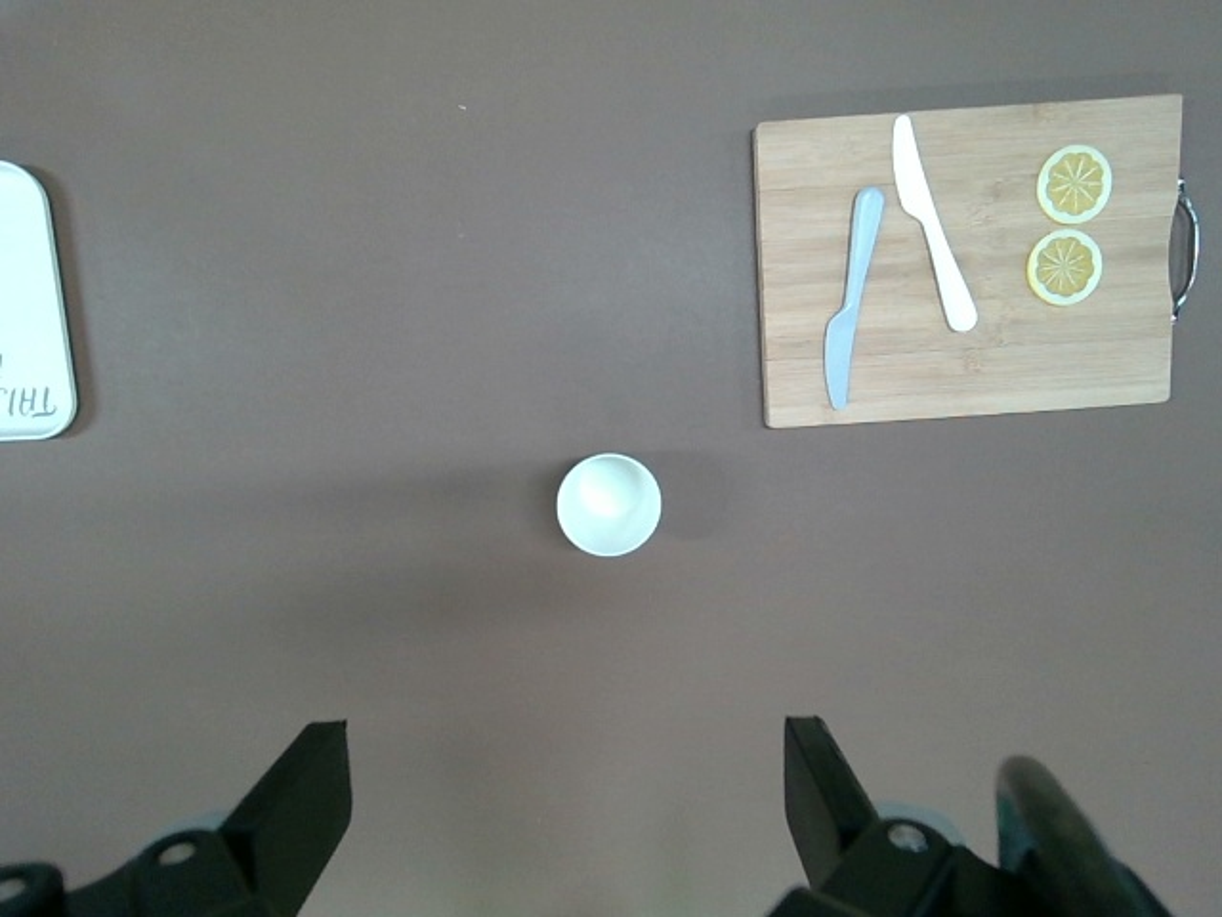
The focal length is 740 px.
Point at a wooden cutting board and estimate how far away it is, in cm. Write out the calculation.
Location: (1033, 354)
Edges: (760, 275), (1168, 249)
Span in pixels = √((1168 − 760)² + (275 − 249)²) = 409 px
True span ≈ 33.0 cm
Depth = focal length × true span ÷ span in pixels = 740 × 33.0 ÷ 409 = 59.7 cm
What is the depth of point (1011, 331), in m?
0.597
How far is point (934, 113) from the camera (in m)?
0.576
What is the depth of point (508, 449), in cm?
62.1
